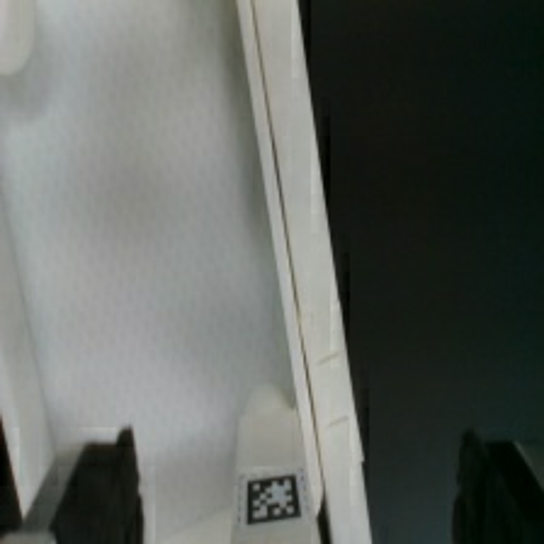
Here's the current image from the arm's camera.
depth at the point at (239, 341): 8.8 inches
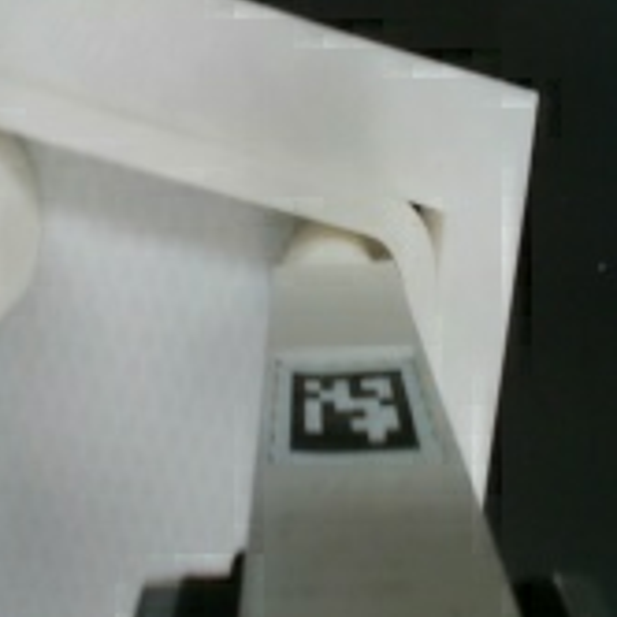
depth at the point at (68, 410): 7.3 inches
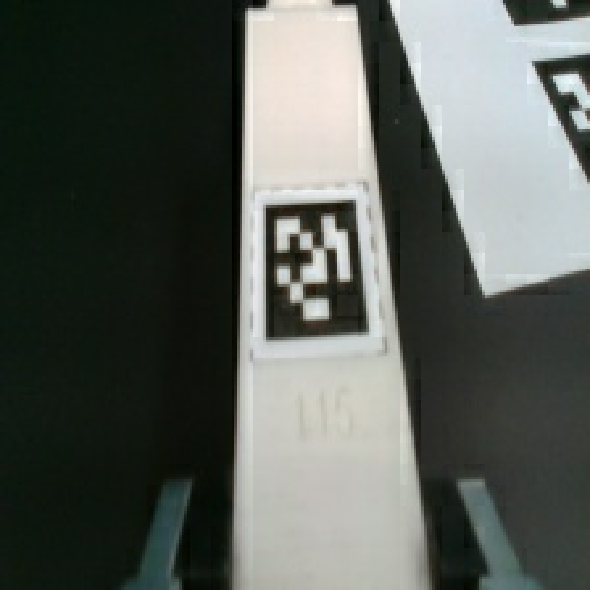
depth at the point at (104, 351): 4.3 inches
